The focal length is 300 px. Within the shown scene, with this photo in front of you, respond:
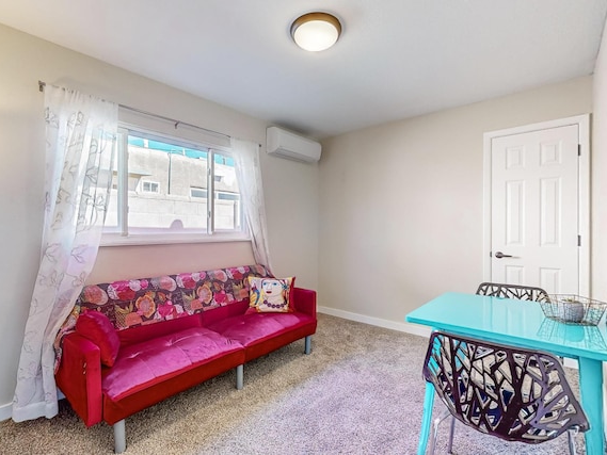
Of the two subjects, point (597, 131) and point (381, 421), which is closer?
point (381, 421)

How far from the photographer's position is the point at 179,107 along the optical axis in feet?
9.44

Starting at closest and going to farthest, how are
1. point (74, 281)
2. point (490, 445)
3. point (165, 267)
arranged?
point (490, 445) < point (74, 281) < point (165, 267)

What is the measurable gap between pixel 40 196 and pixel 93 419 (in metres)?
1.50

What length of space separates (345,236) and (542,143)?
2.33m

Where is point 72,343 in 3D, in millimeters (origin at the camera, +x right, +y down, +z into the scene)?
(-1365, 686, 1778)

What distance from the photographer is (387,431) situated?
1859mm

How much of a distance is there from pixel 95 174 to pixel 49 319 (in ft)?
3.36

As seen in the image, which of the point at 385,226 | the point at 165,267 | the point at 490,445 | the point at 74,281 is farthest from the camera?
the point at 385,226

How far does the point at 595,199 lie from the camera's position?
2.43 meters

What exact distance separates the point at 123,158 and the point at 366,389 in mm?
2721

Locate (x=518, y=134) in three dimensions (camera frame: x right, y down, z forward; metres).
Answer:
(2.08, -0.89, 2.94)

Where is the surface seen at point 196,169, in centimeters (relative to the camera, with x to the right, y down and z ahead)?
(-109, -59, 309)

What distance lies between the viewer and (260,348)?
242 cm

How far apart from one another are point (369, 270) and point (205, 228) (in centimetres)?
212

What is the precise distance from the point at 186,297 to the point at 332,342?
1.61 m

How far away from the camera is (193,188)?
3054mm

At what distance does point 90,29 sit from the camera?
2.02 metres

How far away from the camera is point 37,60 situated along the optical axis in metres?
2.09

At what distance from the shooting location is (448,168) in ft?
11.0

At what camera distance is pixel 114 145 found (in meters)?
2.32

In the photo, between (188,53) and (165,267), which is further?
(165,267)

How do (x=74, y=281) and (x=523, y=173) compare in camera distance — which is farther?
(x=523, y=173)
